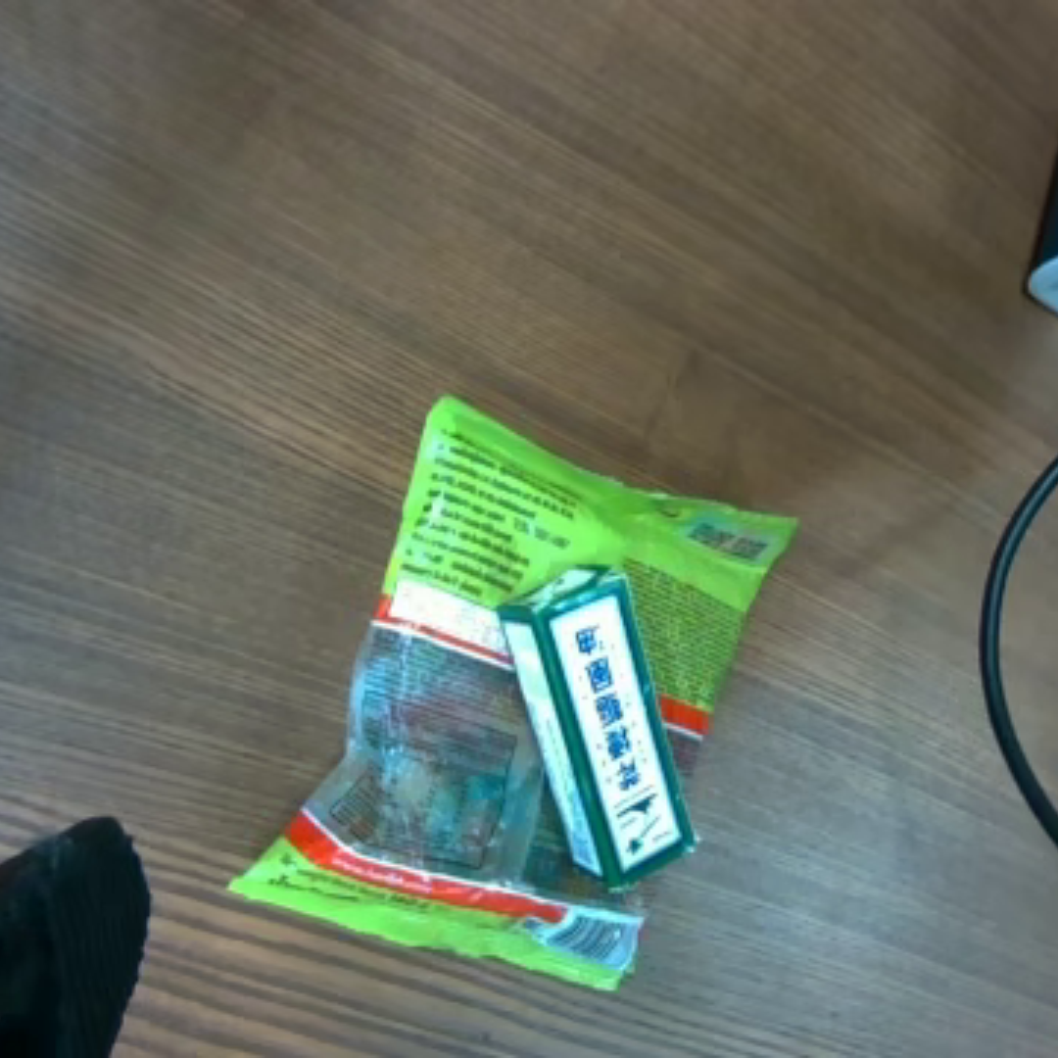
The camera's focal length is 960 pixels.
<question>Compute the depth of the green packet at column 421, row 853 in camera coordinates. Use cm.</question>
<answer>It's 28.2 cm away.</answer>
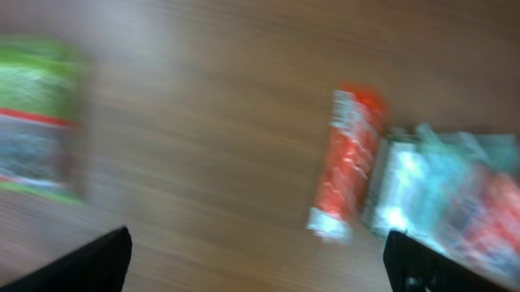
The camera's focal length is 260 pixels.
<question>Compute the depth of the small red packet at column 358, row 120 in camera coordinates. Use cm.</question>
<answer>It's 24.7 cm away.</answer>
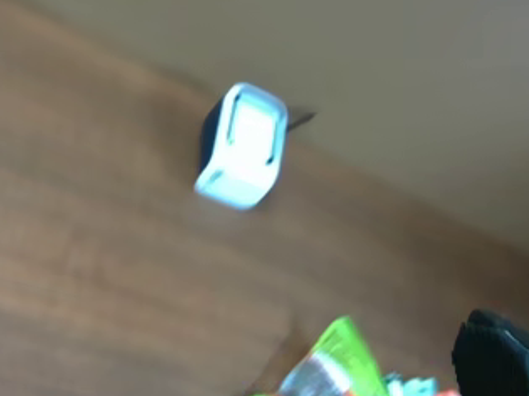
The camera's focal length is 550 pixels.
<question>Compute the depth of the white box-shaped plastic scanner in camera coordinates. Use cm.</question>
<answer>It's 64.8 cm away.</answer>
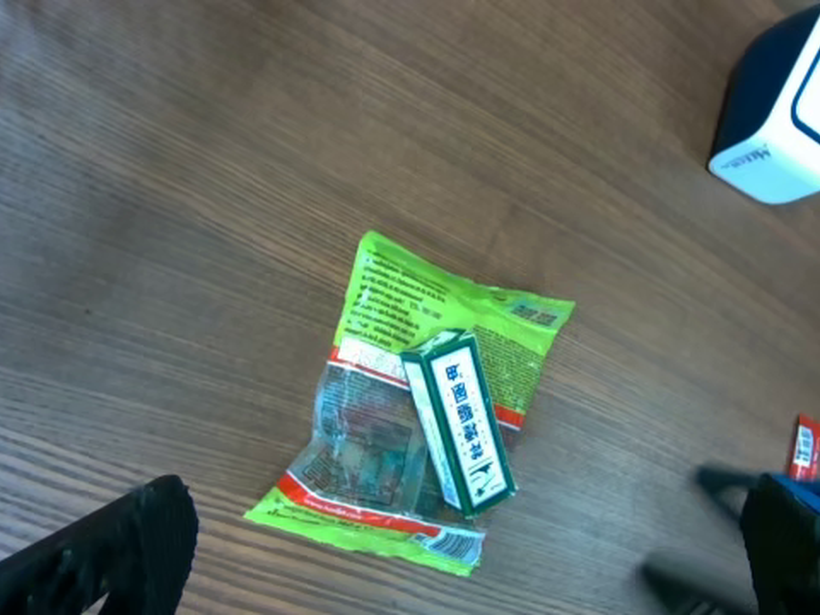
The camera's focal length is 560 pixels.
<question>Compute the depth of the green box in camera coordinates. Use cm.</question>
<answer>It's 28.4 cm away.</answer>
